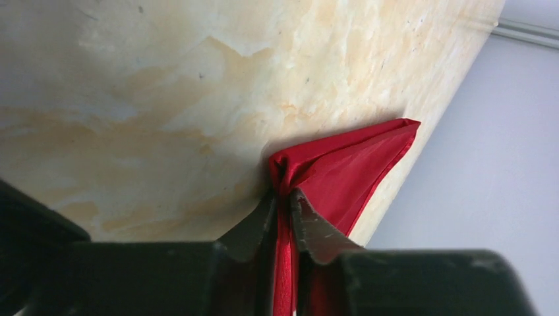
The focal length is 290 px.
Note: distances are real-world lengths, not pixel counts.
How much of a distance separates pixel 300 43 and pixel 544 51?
78.1cm

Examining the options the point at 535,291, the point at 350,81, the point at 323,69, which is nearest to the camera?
the point at 323,69

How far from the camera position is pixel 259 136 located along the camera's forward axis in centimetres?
11.8

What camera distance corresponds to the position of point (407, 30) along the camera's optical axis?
196 mm

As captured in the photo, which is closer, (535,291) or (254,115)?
(254,115)

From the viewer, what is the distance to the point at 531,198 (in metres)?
0.590

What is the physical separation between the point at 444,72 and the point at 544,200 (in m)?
0.421

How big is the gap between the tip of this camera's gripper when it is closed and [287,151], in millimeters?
26

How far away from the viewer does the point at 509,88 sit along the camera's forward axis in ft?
2.084

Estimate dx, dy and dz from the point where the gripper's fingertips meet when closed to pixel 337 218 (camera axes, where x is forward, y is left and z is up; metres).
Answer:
(0.099, -0.046, -0.033)

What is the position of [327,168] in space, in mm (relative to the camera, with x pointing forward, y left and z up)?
(176, -27, -7)

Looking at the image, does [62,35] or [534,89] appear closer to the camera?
[62,35]

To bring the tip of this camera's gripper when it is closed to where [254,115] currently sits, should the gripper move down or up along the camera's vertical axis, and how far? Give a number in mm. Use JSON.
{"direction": "up", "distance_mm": 36}

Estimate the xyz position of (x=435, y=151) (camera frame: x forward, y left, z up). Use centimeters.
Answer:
(68.4, -36.5, 1.7)

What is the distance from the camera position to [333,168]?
0.613 feet

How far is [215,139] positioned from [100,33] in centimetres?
4.7

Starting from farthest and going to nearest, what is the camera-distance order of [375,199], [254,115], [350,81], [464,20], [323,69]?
[375,199] → [464,20] → [350,81] → [323,69] → [254,115]

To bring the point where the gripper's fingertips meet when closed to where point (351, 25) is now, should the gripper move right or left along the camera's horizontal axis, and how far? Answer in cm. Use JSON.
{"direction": "right", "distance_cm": 3.2}

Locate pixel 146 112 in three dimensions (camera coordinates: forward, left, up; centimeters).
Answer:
(7.3, 3.6, 1.2)

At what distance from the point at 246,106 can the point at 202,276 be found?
7.9 cm

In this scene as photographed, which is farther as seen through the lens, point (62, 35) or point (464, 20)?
point (464, 20)

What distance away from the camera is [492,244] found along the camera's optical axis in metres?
0.610

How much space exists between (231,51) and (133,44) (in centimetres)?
2.9

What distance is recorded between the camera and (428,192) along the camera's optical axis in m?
0.679

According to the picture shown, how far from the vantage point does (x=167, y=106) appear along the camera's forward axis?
0.077m

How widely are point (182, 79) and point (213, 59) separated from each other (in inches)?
0.45

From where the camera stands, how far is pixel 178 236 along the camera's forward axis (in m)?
0.108
